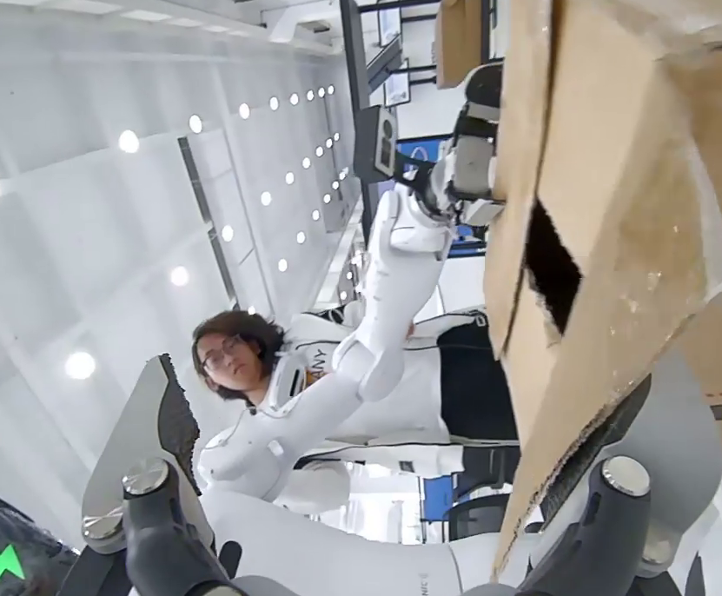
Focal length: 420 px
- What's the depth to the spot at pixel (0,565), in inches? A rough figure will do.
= 18
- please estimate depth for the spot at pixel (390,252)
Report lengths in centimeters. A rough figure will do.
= 60
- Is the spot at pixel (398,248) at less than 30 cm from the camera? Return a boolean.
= False
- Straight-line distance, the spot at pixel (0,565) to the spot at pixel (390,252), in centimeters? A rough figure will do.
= 62
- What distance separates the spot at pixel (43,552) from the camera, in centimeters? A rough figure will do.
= 51
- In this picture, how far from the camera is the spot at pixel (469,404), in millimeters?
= 1014
